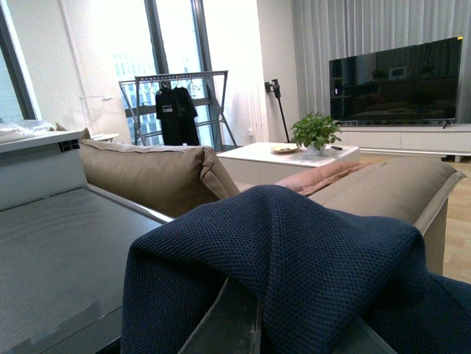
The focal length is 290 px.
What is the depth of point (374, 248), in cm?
7.1
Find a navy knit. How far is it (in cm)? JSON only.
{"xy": [308, 250], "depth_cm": 6.9}
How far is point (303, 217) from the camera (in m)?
0.078
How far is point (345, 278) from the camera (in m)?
0.065
